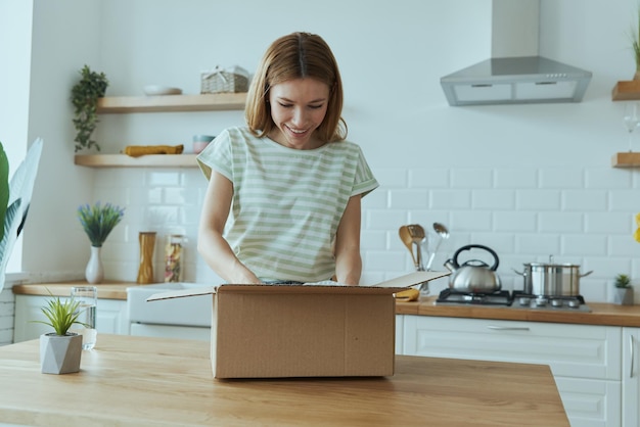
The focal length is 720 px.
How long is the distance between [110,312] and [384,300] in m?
2.29

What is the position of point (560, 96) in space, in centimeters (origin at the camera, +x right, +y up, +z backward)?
(113, 55, -339)

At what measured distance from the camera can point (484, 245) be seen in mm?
3508

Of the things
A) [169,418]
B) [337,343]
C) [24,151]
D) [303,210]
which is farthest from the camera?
[24,151]

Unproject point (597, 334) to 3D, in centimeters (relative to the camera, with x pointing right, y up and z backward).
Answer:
(109, -48, -285)

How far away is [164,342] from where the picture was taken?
1.83 meters

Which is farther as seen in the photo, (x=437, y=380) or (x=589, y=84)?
(x=589, y=84)

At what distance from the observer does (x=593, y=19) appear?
349cm

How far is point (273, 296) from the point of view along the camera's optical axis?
4.56ft

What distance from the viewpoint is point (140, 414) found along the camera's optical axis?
3.71ft

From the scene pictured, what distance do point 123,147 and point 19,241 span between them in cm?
80

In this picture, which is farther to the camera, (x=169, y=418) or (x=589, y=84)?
(x=589, y=84)

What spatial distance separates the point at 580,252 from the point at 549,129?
0.61 m

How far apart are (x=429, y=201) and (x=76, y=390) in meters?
2.55

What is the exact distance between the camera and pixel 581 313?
2848 mm

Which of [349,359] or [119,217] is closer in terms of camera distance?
[349,359]

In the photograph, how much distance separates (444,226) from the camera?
356 cm

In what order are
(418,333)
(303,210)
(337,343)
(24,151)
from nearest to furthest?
(337,343), (303,210), (418,333), (24,151)

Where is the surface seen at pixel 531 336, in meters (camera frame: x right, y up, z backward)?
(0.85, -0.50, -2.92)

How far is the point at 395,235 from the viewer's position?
3641 mm

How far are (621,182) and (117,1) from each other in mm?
2901

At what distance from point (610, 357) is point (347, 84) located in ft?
6.02

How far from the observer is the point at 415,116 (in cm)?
366
